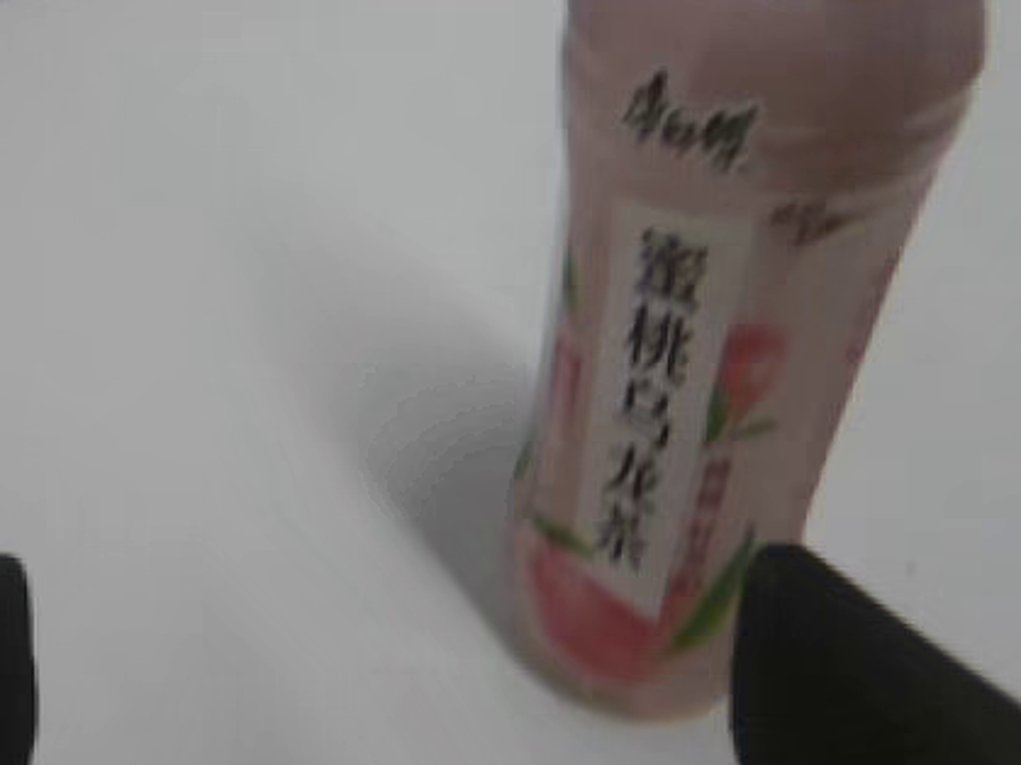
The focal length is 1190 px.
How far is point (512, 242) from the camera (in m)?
0.38
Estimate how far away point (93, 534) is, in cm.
29.5
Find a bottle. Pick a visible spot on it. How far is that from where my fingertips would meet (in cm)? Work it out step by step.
Where the fingertips would meet: pixel (385, 637), depth ≈ 12.0 cm
Bottle: pixel (724, 274), depth ≈ 18.7 cm
Ahead = object depth − fingertip depth = 18.7 − 12.0 = 6.7 cm
Right of the fingertips ≈ 5.4 cm
Down from the fingertips ≈ -3.7 cm
Straight-line distance = √(ahead² + right² + down²) = √(6.7² + 5.4² + (-3.7)²) = 9.4 cm
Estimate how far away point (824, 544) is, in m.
0.29
